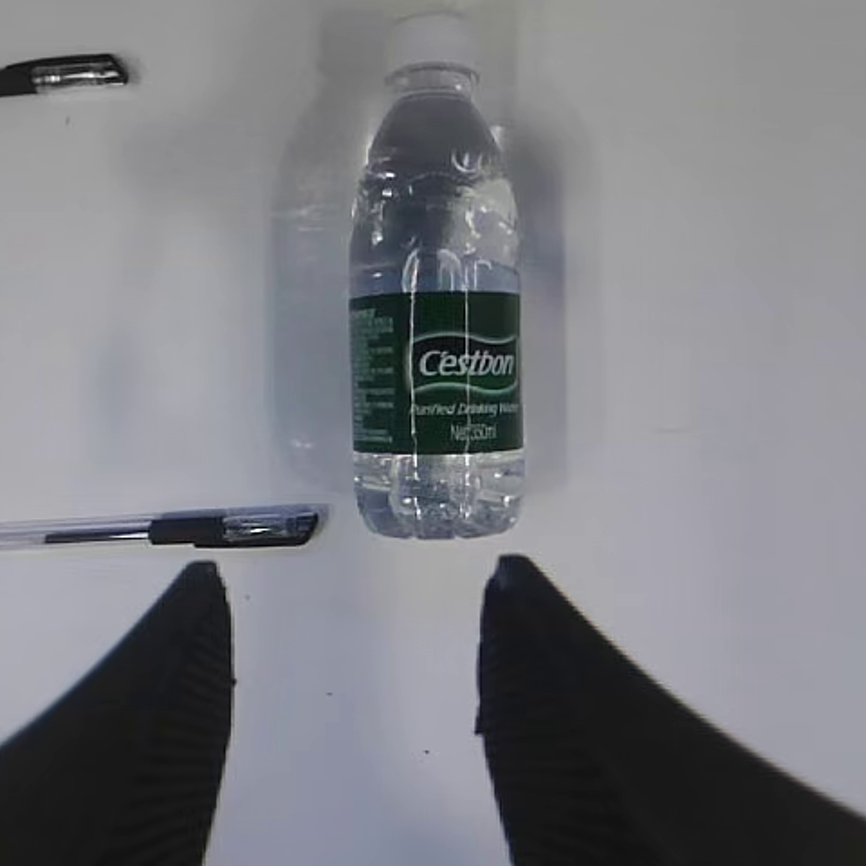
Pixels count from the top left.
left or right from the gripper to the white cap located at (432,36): Right
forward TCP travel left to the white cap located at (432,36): 22.1 centimeters
